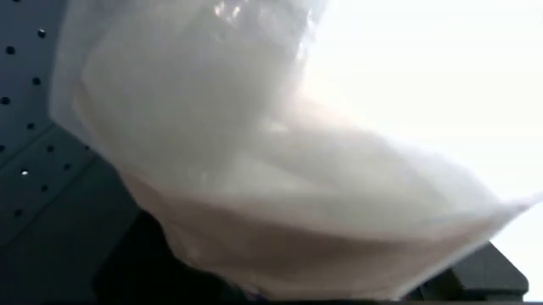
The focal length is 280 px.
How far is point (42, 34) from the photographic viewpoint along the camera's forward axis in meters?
0.217

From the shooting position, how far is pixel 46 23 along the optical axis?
0.709ft

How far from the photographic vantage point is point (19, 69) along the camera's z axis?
0.676 ft

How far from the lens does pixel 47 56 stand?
22.0 cm

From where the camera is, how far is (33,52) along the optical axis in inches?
8.34

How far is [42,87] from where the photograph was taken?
0.722ft
